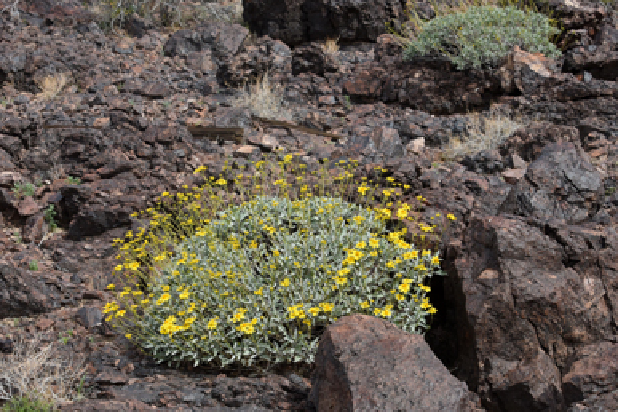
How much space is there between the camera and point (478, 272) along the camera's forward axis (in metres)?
4.19

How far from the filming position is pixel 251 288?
431 cm

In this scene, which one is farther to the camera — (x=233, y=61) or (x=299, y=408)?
(x=233, y=61)

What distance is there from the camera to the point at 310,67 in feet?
30.8

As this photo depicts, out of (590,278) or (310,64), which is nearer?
(590,278)

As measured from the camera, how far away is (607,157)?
685 centimetres

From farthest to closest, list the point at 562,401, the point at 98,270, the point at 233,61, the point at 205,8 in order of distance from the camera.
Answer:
the point at 205,8 > the point at 233,61 > the point at 98,270 > the point at 562,401

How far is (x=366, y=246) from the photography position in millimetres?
4559

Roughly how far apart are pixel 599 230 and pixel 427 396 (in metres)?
1.48

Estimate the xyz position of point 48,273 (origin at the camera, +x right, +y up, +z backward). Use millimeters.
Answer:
(-1854, -483, -5589)

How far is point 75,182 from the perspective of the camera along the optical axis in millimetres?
6567

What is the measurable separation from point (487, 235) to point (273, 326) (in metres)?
1.23

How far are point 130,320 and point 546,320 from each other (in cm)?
239

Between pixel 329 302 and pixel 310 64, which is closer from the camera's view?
pixel 329 302

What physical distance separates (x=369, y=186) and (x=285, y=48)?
4.51 m

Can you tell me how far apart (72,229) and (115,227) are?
0.34m

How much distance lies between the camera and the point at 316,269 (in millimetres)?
4448

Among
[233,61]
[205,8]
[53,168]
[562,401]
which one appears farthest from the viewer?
[205,8]

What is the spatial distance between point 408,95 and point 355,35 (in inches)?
76.6

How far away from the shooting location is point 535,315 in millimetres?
4018

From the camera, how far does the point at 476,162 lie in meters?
6.85

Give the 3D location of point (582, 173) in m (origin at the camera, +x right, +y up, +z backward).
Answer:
(1.84, 0.22, -5.49)

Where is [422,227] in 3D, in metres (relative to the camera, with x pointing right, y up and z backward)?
(0.68, -0.13, -4.82)
